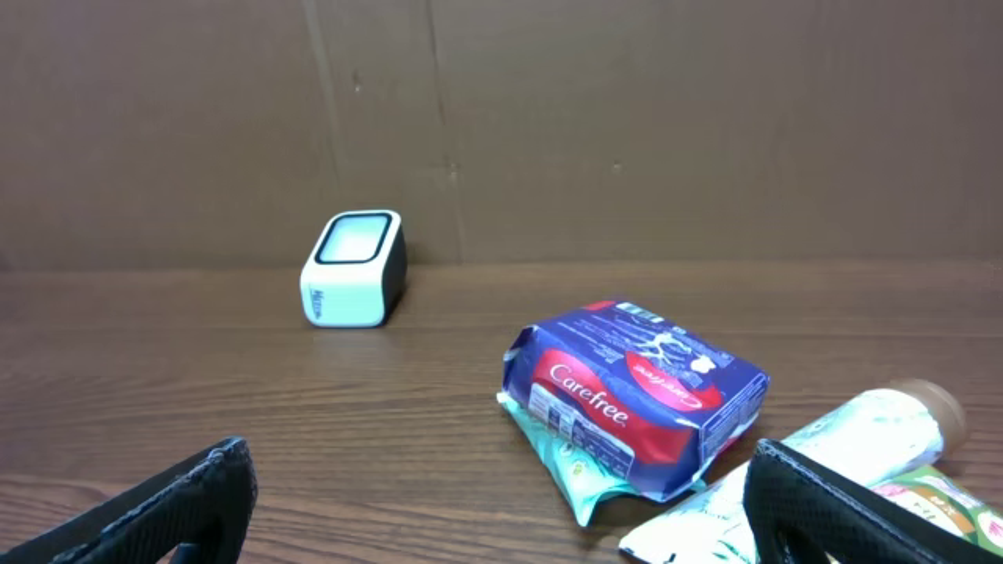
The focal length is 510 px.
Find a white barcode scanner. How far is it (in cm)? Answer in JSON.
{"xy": [353, 274], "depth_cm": 51.1}
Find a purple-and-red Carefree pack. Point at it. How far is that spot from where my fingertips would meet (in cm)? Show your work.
Where the fingertips would meet: pixel (495, 466), depth ≈ 9.5 cm
Purple-and-red Carefree pack: pixel (646, 394), depth ≈ 27.1 cm
Forward = object depth − fingertip depth = 27.1 − 9.5 = 17.6 cm
Right of the fingertips ≈ 8.0 cm
Down from the fingertips ≈ 2.6 cm
Total distance = √(forward² + right² + down²) = √(17.6² + 8.0² + 2.6²) = 19.5 cm
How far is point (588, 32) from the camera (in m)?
0.530
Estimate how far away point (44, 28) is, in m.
0.645
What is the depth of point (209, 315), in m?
0.595
